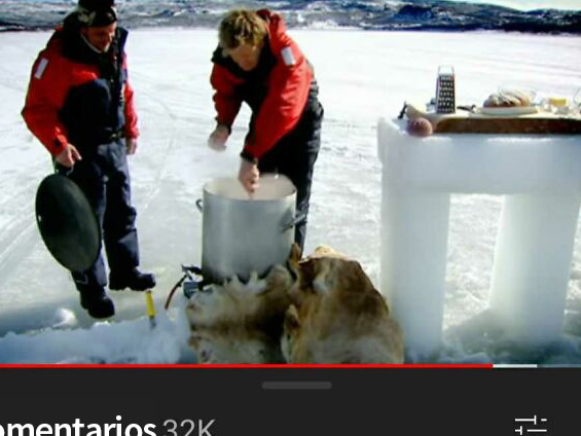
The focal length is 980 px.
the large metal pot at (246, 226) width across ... 20 inches.
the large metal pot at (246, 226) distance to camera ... 185 inches.
